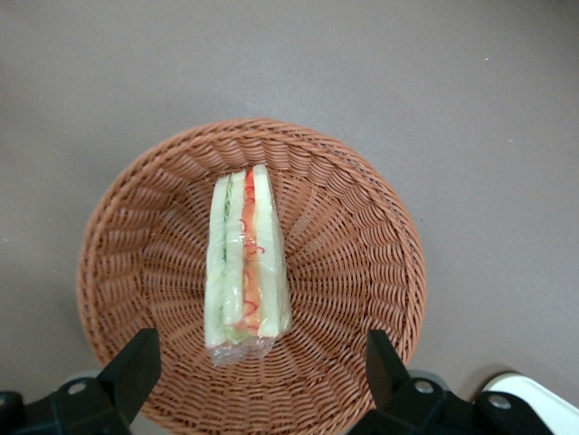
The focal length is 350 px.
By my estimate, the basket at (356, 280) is 337 millimetres from the camera.
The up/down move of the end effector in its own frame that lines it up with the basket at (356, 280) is 32 millimetres down.
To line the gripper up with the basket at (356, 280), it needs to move 76 millimetres right.
